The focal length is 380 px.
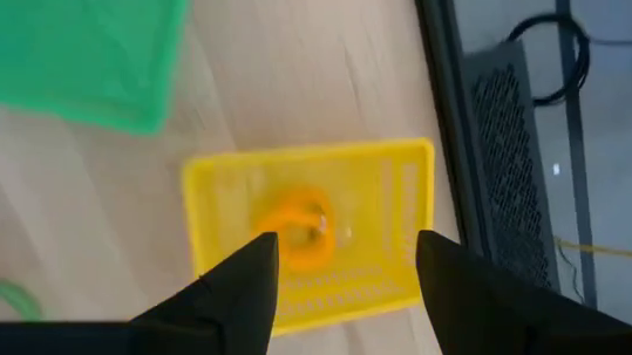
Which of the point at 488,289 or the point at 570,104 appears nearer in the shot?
the point at 488,289

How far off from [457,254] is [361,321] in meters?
0.25

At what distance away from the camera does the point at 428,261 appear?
9.6 cm

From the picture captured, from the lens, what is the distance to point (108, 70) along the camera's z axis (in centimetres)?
22.9

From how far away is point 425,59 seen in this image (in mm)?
296

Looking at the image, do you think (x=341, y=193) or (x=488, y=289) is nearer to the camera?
(x=488, y=289)

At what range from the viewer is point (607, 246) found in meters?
1.63

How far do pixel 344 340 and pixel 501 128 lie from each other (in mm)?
515

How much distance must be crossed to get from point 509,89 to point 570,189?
3.598 feet

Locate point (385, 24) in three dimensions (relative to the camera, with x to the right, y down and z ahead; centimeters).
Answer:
(5.1, -11.4, 28.1)

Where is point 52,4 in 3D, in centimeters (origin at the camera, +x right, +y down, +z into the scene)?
(-15.3, -10.1, 21.5)

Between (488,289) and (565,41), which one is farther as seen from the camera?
(565,41)

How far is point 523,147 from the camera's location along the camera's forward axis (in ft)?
2.27

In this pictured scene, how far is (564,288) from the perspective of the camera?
164.2 centimetres

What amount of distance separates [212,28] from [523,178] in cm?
65.0

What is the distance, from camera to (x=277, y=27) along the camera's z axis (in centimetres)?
25.8

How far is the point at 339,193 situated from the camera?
0.932 feet

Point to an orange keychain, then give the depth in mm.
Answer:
(297, 225), 275 mm
